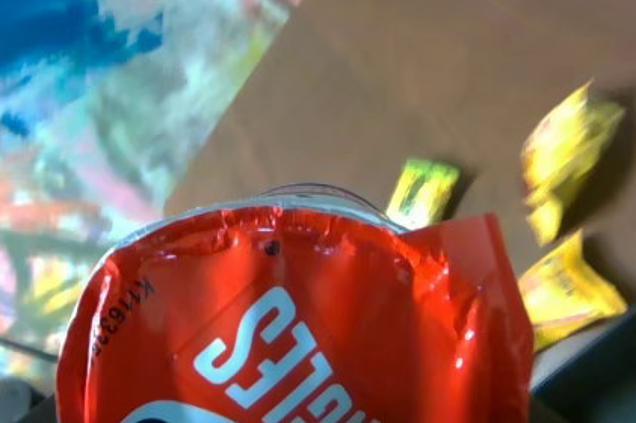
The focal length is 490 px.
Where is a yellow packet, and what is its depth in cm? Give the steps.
Pixel: (571, 298)
Endpoints: (540, 262), (581, 327)
Size in pixels = √((581 - 540)² + (327 - 262)²) = 77 px
Physical size ≈ 5.1 cm
Depth = focal length · physical size / size in pixels = 490 · 5.1 / 77 = 32.5 cm
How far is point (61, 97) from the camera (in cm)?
104.2
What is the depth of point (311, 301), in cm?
7.1
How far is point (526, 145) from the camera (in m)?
0.401
